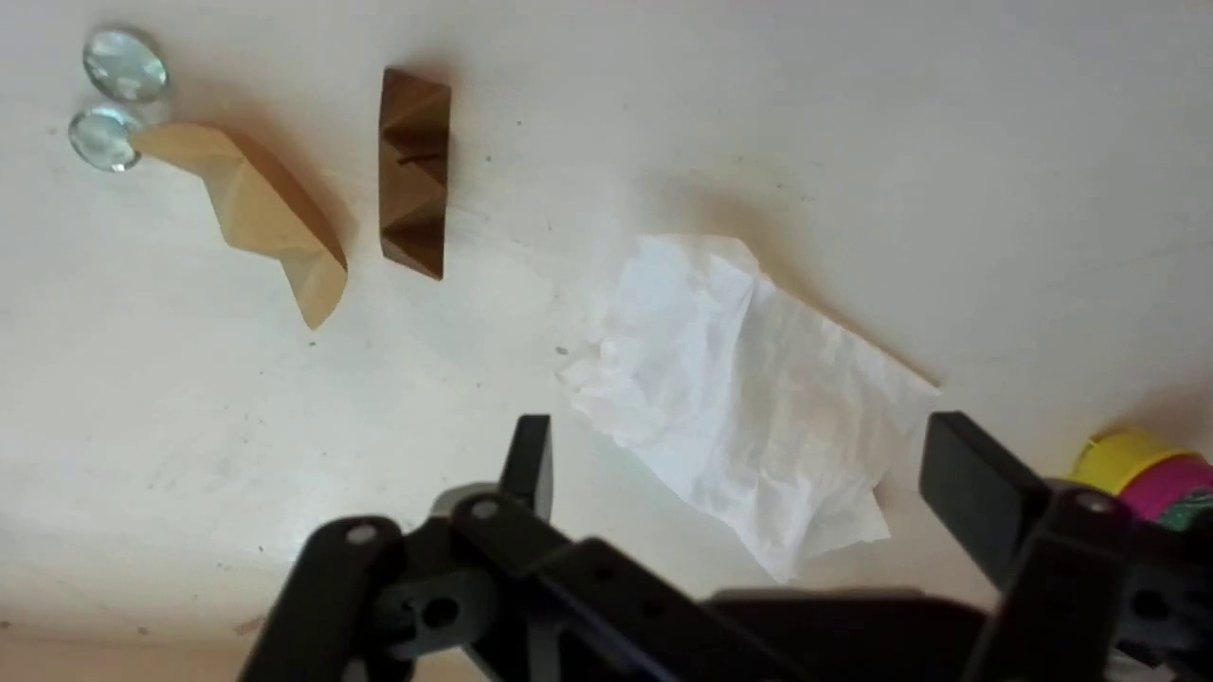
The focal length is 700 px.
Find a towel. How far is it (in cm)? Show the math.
Pixel: (748, 399)
Endpoints: (681, 498), (819, 312)
Apparent span = sqrt((819 - 681)**2 + (498 - 312)**2) = 232 px
Actual span ~ 10.0 cm
Distance = focal length * actual span / apparent span = 700 * 10.0 / 232 = 30.2 cm
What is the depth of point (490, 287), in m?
0.262
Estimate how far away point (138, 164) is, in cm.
21.8
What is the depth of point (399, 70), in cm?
21.9
